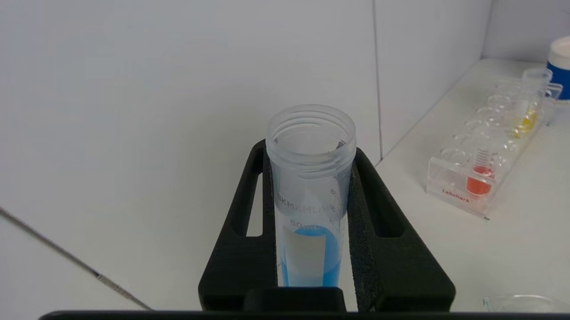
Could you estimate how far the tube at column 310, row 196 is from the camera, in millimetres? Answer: 107
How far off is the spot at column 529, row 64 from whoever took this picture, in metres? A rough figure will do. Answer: 0.62
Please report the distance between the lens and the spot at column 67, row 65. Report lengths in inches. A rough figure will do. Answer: 7
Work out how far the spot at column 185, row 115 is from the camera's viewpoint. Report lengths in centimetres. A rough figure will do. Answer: 25
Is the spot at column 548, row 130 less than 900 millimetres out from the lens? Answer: yes
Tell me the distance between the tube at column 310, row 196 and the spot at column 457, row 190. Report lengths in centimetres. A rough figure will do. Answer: 38
